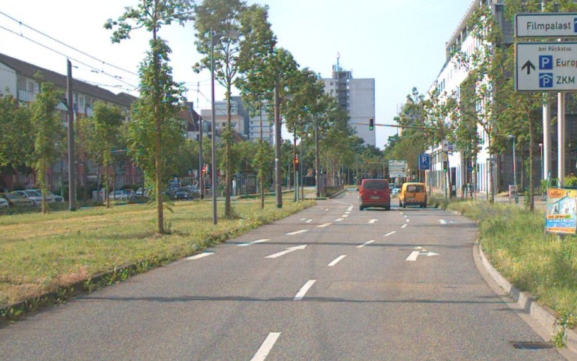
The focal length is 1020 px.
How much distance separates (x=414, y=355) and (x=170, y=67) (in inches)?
750

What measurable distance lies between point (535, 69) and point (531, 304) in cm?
926

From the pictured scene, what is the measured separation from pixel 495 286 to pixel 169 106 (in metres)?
13.6

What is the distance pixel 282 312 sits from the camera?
12.4 metres

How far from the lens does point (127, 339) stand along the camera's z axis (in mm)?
10286

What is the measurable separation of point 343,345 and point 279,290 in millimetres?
5060

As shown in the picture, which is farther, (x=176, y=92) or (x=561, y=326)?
(x=176, y=92)

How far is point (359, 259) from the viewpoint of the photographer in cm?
2091

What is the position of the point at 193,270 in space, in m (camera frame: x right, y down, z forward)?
(-1.67, 1.53, 18.41)

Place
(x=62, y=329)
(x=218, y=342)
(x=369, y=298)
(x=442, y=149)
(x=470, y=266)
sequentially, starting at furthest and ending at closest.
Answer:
1. (x=442, y=149)
2. (x=470, y=266)
3. (x=369, y=298)
4. (x=62, y=329)
5. (x=218, y=342)

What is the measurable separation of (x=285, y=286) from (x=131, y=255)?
4.75 m

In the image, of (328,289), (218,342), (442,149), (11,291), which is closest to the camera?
(218,342)

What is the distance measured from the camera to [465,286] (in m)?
15.6

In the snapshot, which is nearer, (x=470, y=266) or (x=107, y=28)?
(x=470, y=266)

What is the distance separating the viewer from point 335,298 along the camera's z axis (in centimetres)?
1387

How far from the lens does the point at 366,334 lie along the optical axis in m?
10.6

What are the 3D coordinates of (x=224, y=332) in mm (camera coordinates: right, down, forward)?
(-657, 1497, 10674)

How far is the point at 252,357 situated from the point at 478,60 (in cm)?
2937

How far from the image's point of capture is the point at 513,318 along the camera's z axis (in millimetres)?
11712

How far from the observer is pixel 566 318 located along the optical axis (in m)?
10.2

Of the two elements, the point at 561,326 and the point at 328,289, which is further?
the point at 328,289

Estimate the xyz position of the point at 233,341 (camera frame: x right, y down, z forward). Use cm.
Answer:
(-54, 151, 1008)

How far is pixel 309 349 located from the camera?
9.58 metres
